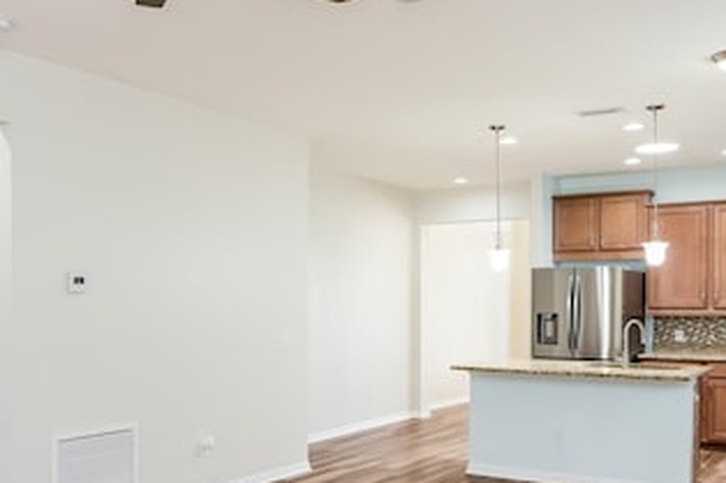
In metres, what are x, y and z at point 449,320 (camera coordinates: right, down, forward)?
(1.14, 1.05, 10.39)

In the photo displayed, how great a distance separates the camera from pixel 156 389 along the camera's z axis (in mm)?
5211

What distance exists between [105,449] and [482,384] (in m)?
3.08

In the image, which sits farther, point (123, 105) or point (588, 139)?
point (588, 139)

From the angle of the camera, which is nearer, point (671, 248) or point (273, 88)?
point (273, 88)

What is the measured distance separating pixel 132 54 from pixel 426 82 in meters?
1.76

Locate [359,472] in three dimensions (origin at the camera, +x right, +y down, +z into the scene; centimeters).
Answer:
(-3, 192, 647)

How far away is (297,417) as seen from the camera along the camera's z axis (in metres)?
6.50

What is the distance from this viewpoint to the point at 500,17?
12.6ft

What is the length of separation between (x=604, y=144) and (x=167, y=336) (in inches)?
160

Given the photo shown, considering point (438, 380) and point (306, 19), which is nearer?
point (306, 19)

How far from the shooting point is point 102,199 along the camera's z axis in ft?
16.2

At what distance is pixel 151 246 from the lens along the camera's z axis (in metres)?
5.25

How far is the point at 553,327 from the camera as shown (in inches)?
305

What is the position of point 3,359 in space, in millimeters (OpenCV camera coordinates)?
(-2032, 669, 4387)

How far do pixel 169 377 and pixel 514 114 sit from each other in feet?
10.1

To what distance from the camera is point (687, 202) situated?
8079 mm

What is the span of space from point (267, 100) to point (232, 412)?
2286 millimetres

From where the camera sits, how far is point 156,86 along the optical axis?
16.9ft

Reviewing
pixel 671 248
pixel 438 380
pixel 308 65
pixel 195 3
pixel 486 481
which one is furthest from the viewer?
pixel 438 380

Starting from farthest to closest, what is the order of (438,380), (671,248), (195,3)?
(438,380), (671,248), (195,3)

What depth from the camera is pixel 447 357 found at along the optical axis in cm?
1035

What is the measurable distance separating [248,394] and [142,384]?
3.51ft
